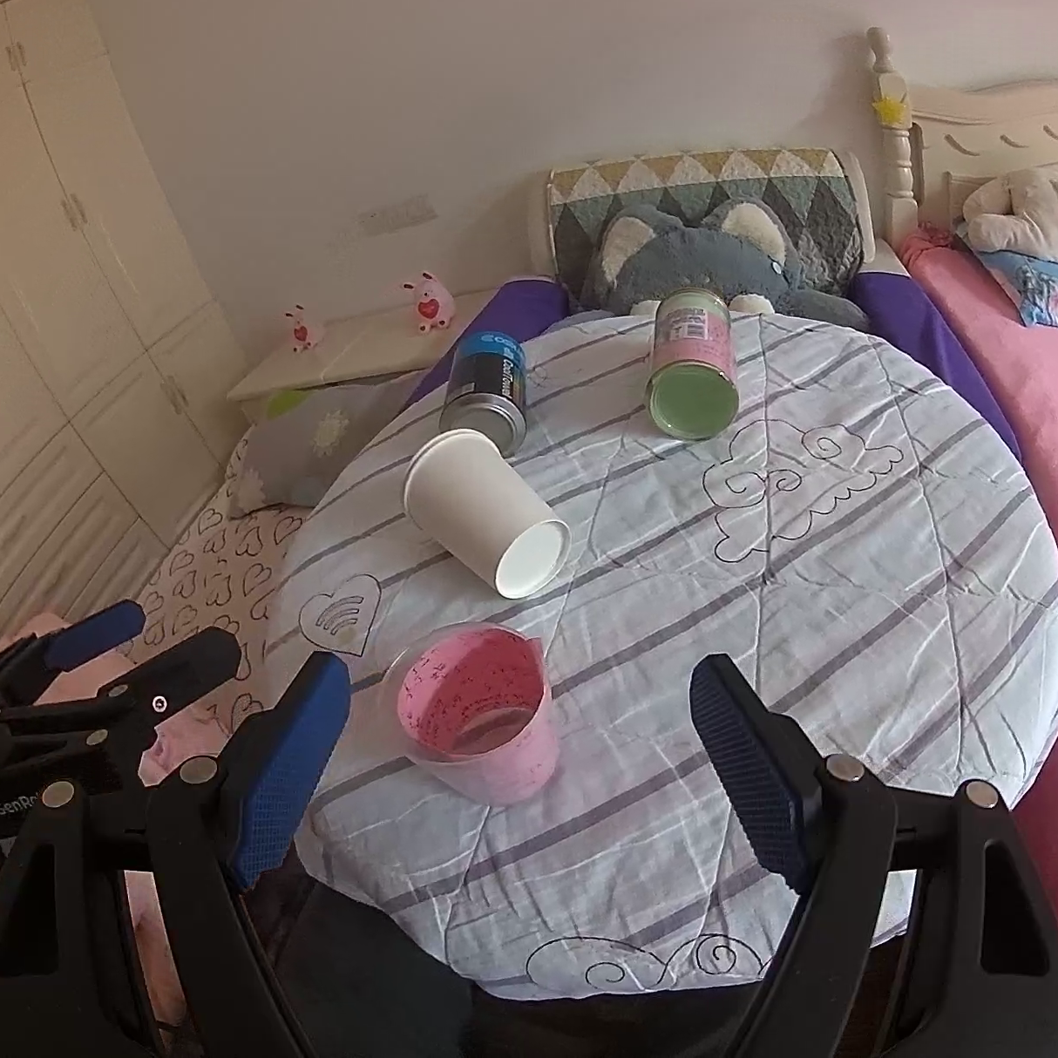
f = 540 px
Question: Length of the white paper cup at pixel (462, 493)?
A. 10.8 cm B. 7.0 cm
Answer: A

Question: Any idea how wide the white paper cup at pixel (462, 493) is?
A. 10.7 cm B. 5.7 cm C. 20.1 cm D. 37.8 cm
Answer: B

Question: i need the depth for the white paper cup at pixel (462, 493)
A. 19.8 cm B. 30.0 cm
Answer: B

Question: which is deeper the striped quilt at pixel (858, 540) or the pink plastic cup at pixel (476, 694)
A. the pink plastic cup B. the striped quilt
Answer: B

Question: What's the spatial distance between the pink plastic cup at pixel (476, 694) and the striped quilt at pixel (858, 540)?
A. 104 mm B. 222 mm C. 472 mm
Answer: B

